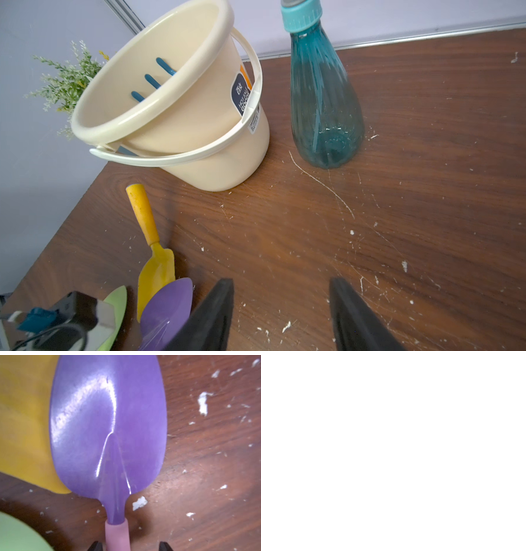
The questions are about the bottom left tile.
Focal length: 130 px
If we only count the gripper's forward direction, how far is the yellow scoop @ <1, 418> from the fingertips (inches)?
Approximately 0.6 inches.
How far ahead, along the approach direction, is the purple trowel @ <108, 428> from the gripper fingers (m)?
It's 0.013 metres.
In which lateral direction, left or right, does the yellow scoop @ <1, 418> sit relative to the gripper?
I'm going with left.
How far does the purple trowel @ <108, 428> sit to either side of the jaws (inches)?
That's 0.5 inches left.
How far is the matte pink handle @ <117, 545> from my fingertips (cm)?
Looks like 1.1 centimetres.
